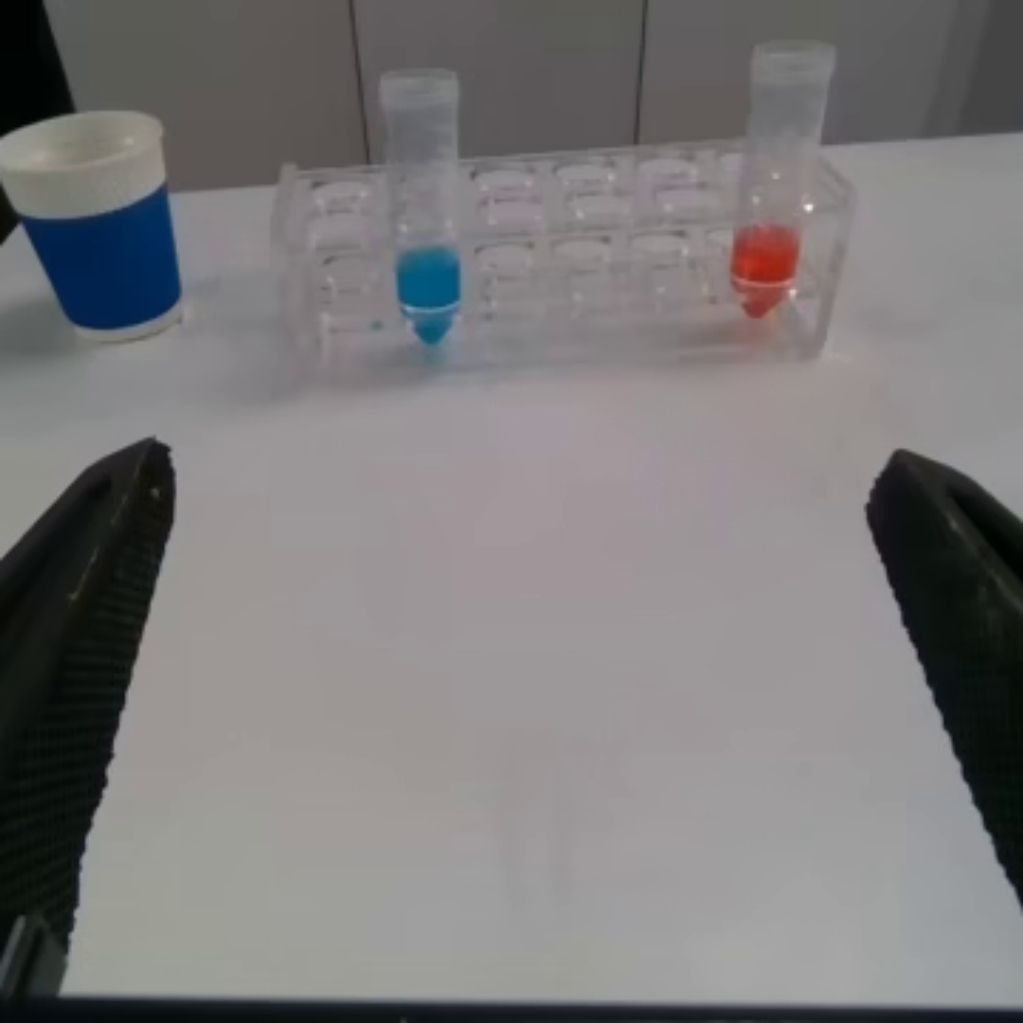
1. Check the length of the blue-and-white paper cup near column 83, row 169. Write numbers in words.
One hundred seven millimetres.
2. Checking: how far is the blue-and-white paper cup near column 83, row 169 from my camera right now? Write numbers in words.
Three hundred ninety-three millimetres.
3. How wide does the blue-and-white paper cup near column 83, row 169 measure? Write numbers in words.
Sixty-four millimetres.
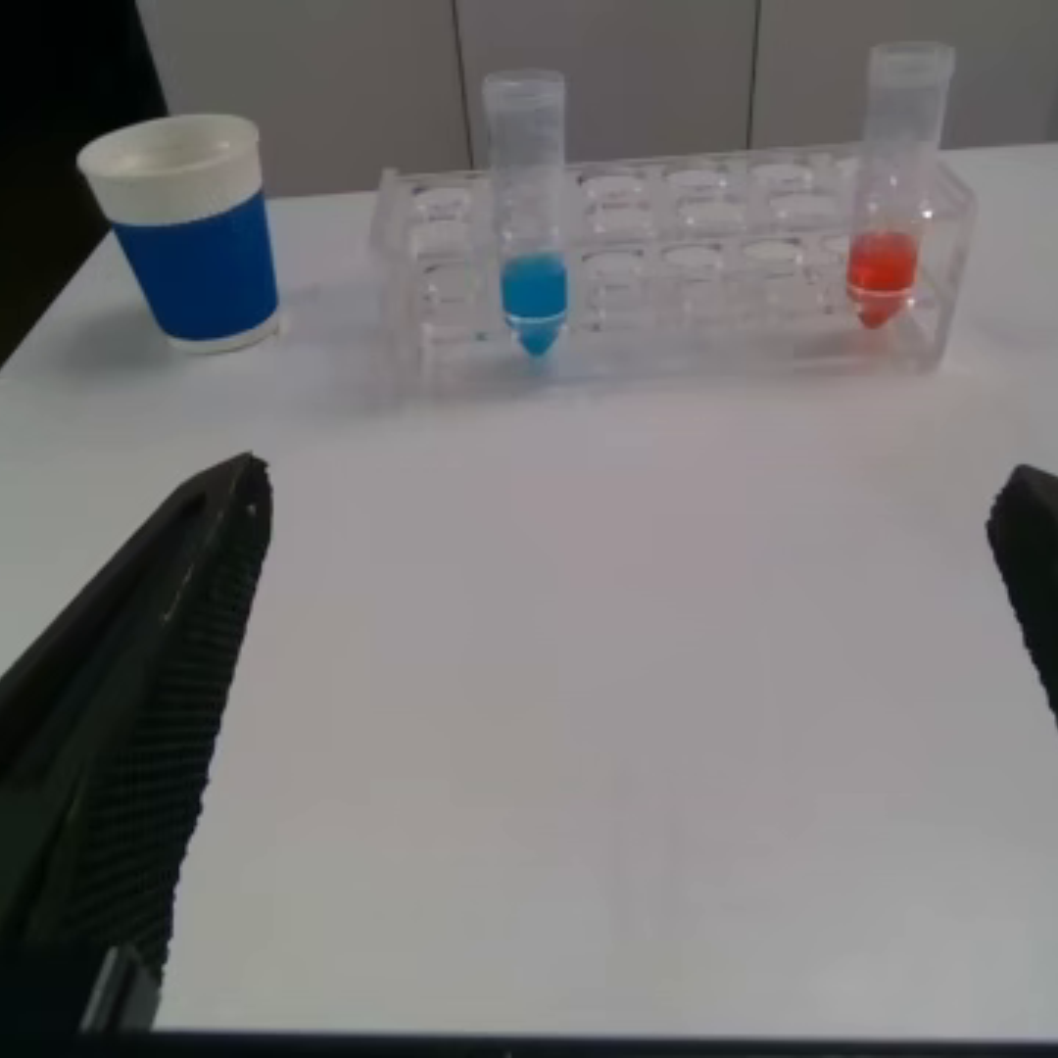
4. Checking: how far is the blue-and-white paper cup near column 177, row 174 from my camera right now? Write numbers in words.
Three hundred ninety-four millimetres.
